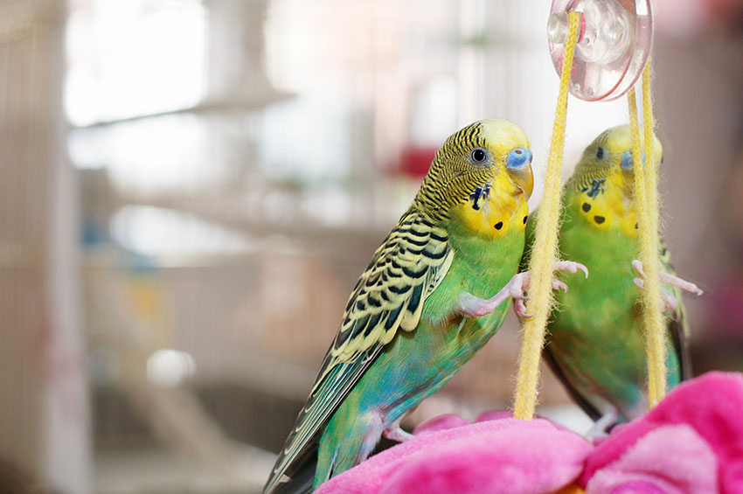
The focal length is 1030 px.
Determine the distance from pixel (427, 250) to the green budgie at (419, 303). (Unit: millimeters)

Roughly 17 mm in a straight line.

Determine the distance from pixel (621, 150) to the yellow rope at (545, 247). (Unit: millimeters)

Roughly 54 mm in a straight line.

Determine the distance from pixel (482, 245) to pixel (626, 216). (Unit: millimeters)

Roughly 52 mm in a straight line.

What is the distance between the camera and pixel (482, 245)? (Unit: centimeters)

It's 31.4 cm away.

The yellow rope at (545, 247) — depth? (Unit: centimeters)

It's 30.0 cm away.

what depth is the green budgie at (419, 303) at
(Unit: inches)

Maybe 12.3 in.

